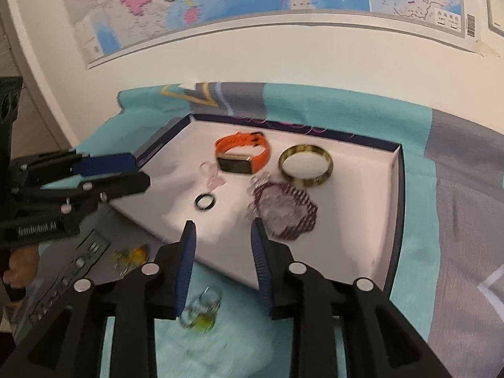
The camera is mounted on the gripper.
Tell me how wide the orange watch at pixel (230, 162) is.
6.1 centimetres
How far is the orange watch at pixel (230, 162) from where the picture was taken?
25.2 centimetres
